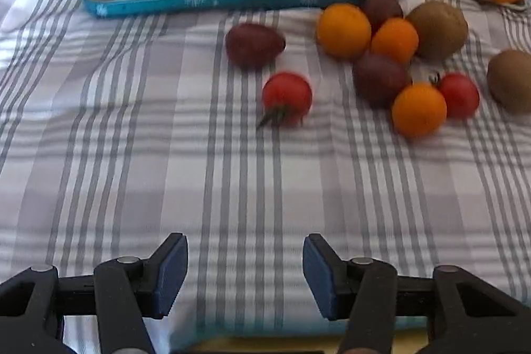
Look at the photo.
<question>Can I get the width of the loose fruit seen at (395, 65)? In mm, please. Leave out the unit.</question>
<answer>37</answer>
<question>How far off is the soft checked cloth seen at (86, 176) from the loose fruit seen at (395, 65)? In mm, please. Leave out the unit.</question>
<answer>226</answer>
